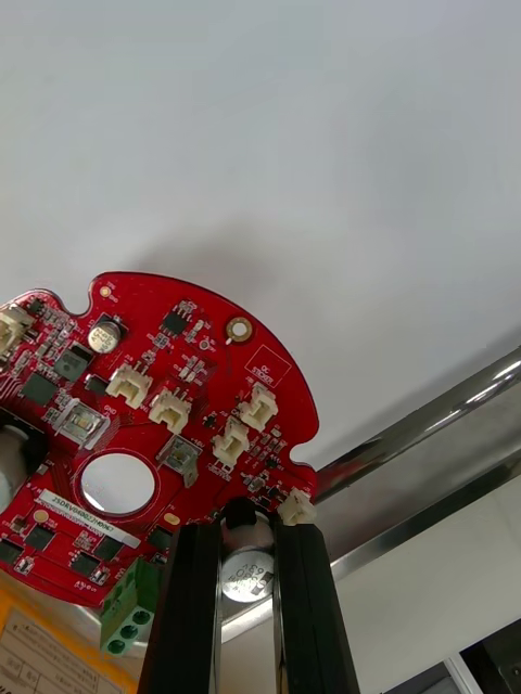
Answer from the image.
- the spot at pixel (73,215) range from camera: 133 millimetres
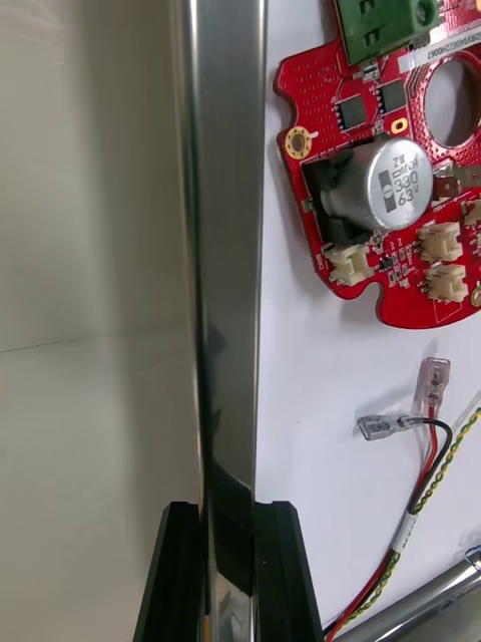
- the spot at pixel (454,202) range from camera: 161 millimetres
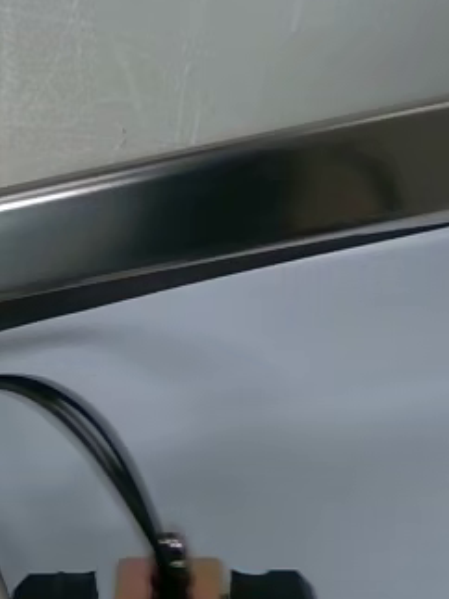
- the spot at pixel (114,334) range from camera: 114 millimetres
